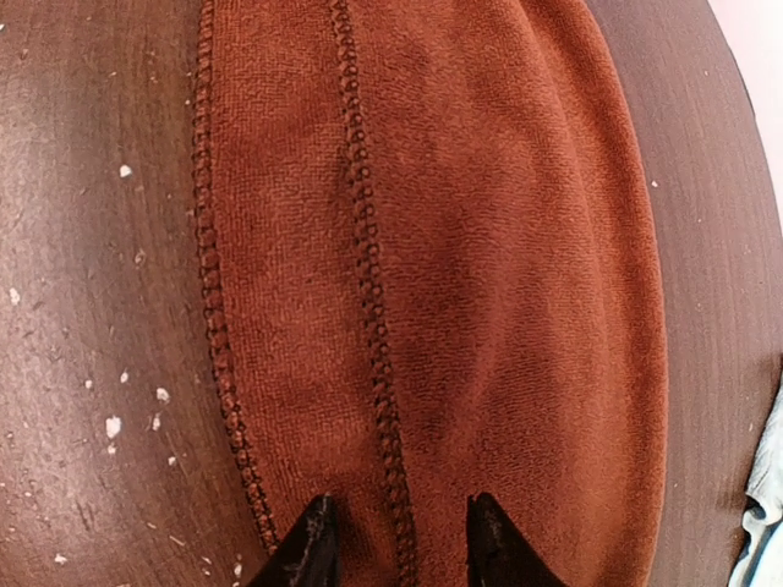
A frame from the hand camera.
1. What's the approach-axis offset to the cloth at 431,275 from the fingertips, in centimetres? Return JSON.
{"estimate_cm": 4.0}
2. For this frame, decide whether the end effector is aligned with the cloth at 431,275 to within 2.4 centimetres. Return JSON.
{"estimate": false}
